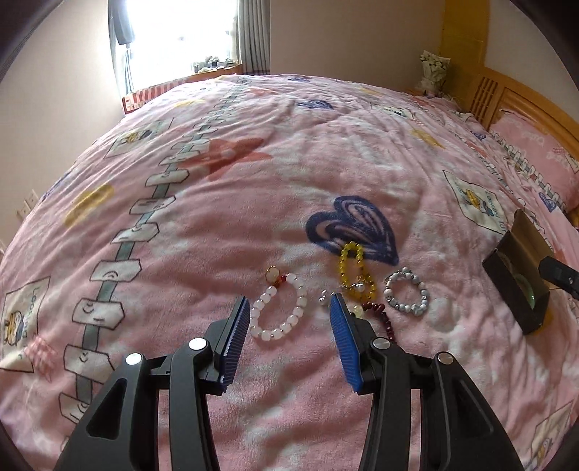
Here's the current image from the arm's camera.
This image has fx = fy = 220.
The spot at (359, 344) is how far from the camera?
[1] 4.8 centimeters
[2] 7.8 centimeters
[2] 7.8 centimeters
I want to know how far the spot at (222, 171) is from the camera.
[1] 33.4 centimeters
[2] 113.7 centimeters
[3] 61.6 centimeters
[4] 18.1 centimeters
[1] 33.4 centimeters
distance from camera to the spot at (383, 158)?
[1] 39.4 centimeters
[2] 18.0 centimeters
[1] 39.4 centimeters
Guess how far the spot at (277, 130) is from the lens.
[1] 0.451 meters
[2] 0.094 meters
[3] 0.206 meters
[1] 0.451 meters
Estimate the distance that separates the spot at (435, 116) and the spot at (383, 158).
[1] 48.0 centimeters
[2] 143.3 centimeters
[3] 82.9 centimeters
[3] 82.9 centimeters
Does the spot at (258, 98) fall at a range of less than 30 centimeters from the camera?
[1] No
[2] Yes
[1] No
